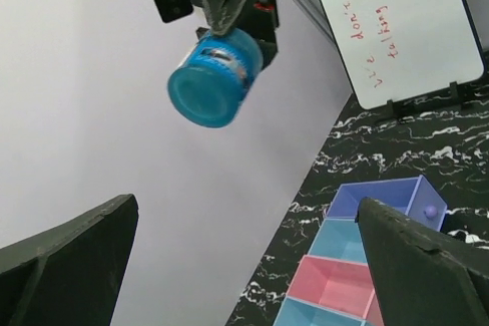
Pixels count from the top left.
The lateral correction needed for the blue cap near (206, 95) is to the left.
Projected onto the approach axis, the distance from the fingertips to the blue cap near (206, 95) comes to 15.6 centimeters.
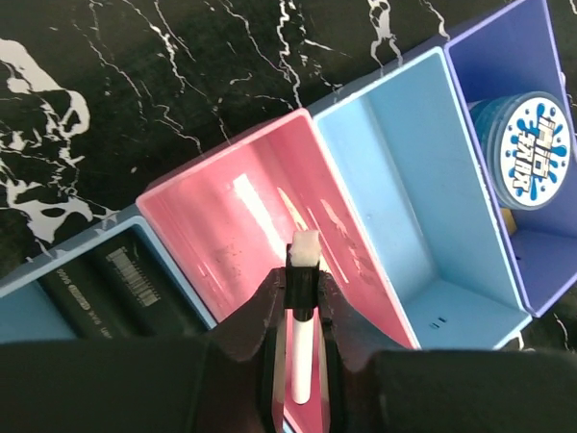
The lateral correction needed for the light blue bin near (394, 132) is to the right.
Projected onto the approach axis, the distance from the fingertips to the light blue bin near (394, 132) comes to 11.6 centimeters.
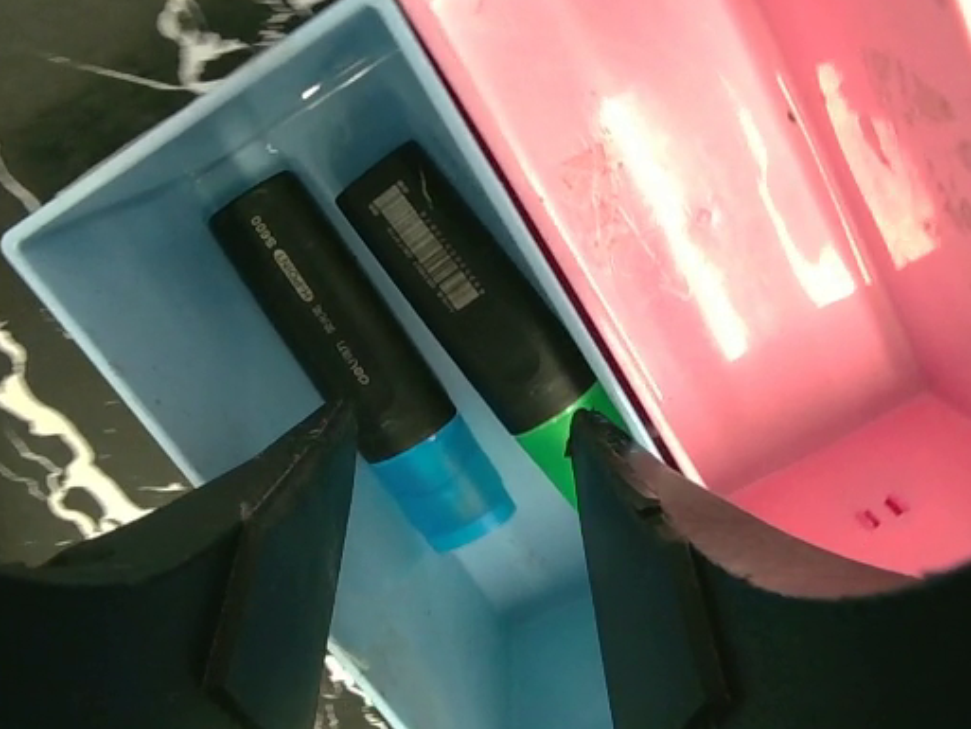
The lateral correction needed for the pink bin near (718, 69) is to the right.
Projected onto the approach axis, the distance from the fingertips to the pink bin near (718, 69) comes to 8.0 centimeters.
